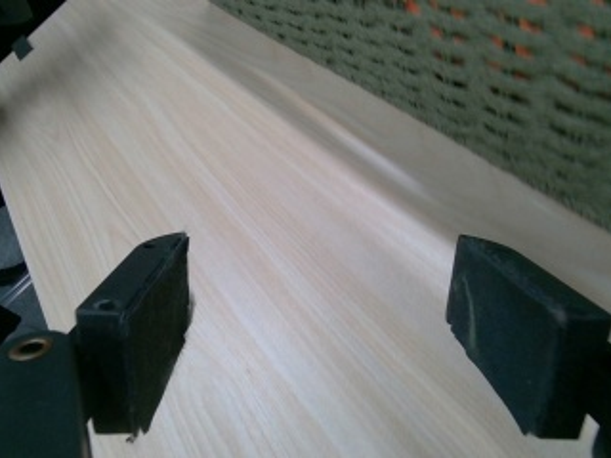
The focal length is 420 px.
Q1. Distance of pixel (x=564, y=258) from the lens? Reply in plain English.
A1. That's 17.4 centimeters.

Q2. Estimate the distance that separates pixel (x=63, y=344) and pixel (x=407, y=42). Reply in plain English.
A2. I'd say 17.6 centimeters.

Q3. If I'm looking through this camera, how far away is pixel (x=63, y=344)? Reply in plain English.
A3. Roughly 6.3 centimeters from the viewpoint.

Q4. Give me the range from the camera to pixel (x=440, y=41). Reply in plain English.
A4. Around 16.5 centimeters.

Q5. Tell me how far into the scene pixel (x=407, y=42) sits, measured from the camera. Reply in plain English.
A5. Somewhere near 18.2 centimeters.

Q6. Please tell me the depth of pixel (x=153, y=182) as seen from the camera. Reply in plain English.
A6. The depth is 28.4 centimeters.

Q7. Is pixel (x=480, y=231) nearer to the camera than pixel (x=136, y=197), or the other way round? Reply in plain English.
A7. Going with pixel (x=480, y=231).

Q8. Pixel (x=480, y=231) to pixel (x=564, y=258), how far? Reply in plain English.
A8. Somewhere around 3.3 centimeters.

